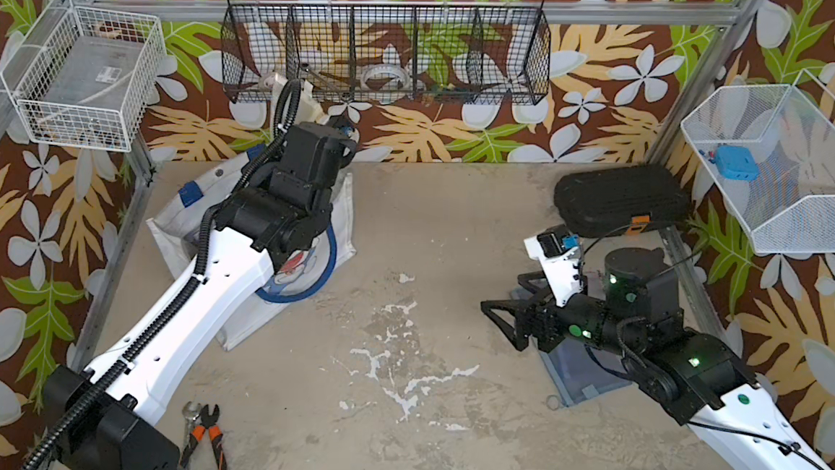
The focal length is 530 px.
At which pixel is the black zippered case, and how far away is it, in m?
(628, 211), 1.076 m
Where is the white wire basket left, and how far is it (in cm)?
(89, 71), 88.1 cm
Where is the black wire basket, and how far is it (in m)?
(293, 43), 0.986 m
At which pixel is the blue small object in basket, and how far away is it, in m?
(732, 162), 0.873 m
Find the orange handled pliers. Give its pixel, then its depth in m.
(208, 416), 0.872 m
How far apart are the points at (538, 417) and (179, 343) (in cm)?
64.9
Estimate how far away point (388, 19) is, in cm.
94.8
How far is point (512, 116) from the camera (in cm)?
116.9
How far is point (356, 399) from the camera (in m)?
0.894
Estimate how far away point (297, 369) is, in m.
0.924
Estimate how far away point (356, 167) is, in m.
1.244
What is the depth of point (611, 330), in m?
0.595
